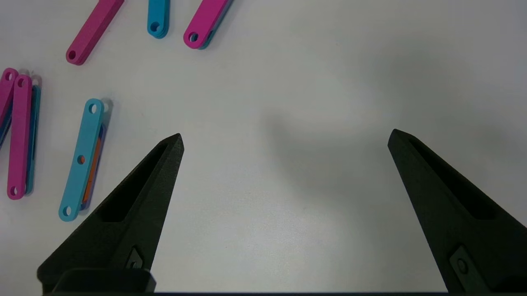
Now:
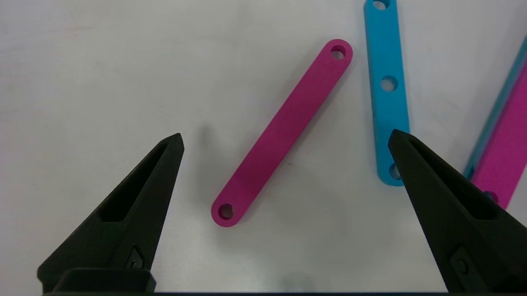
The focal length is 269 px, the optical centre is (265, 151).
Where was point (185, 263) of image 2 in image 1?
[57, 87]
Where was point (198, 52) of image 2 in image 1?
out of view
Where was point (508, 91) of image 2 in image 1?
out of view
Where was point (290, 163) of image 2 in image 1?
[110, 30]
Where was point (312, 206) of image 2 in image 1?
[118, 54]
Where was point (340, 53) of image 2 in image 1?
out of view
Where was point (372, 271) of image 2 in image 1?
[143, 88]
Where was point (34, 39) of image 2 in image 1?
out of view
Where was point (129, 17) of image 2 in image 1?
out of view
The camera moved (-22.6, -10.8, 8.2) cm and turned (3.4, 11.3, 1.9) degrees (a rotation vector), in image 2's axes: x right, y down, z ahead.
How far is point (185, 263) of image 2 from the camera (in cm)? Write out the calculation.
Match in image 1: (57, 87)
Lens distortion: small
Without the rotation = (57, 87) rotated by (-3.4, -11.3, -1.9) degrees = (-43, 102)
Disparity in x = -43 - 185 = -228 px
Pixels from centre = -43 - 265 = -308 px
Depth = (focal length · move right - pixels from centre · move ahead) / disparity = (269 · (-22.6) - (-308) · 8.2) / (-228) = (-6079.4 - (-2525.6)) / (-228) = -3553.8 / (-228) = 15.6 cm
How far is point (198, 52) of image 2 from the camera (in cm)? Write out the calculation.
Match in image 1: out of view, so can't triangulate
Depth by eye ≈ 17.0 cm
